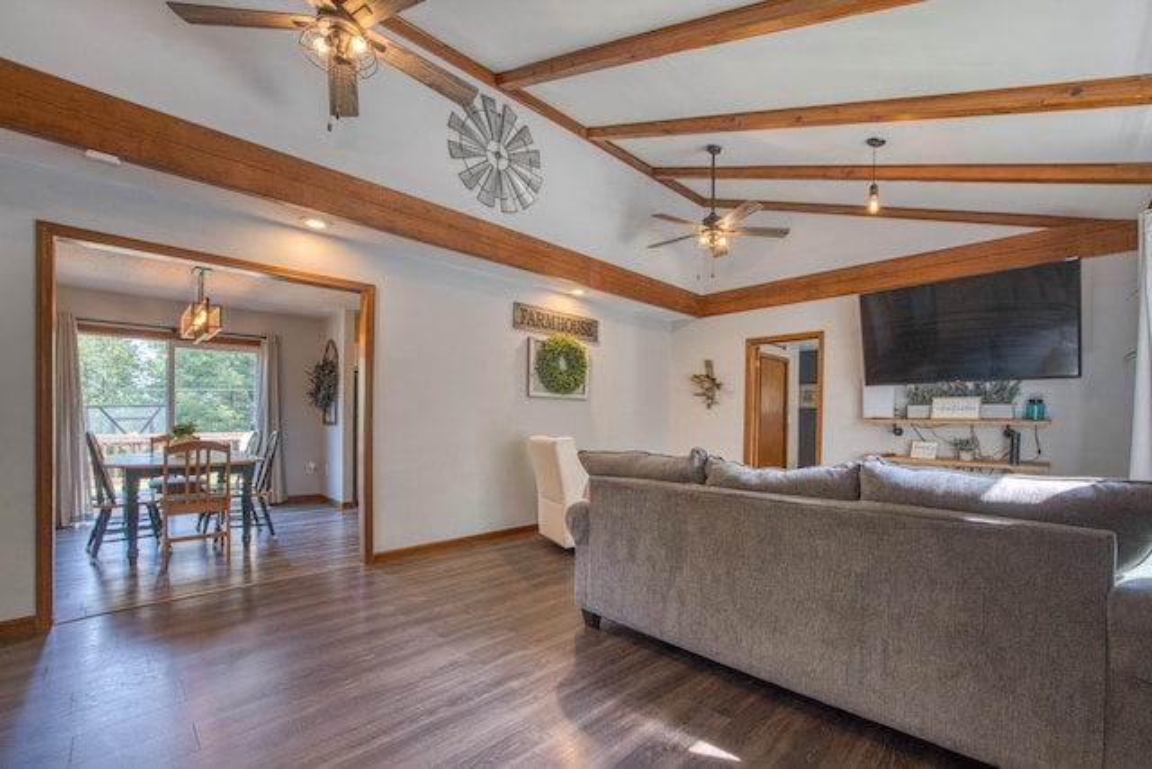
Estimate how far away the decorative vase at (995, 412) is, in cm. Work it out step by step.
Opposite edges: (980, 411), (1014, 412)
True size ≈ 29.6 cm
Size in pixels = √((1014 - 980)² + (412 - 411)²) = 34 px
Focal length ≈ 530 px
Depth = focal length × true size / size in pixels = 530 × 29.6 / 34 = 461.4 cm
